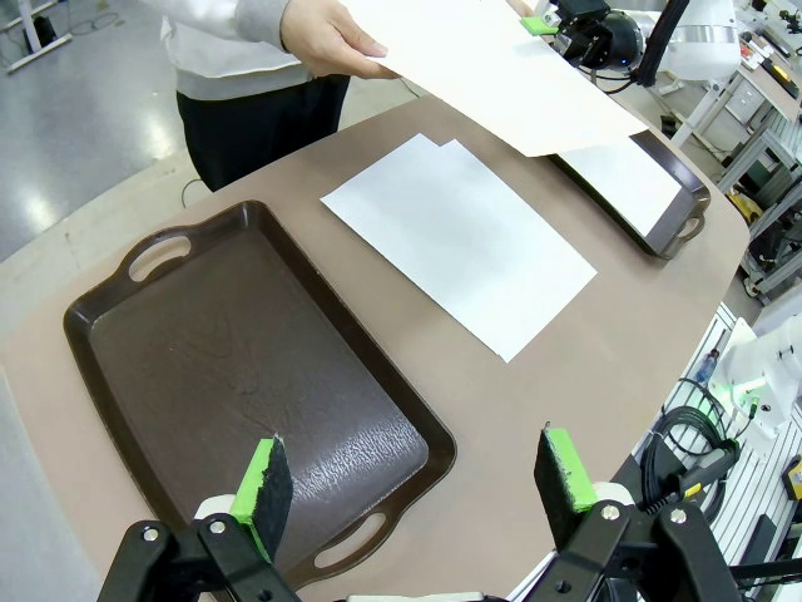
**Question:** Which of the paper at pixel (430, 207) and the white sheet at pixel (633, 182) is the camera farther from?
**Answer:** the white sheet

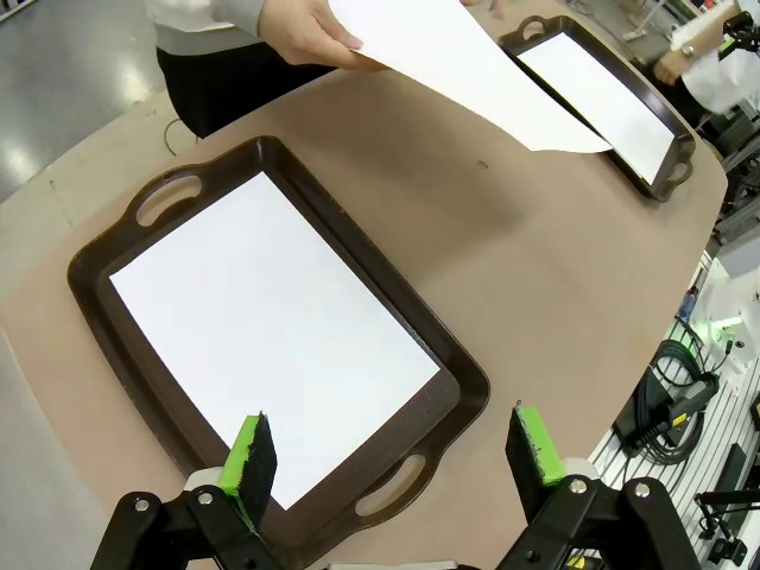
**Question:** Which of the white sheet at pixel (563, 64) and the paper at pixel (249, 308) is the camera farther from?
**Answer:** the white sheet

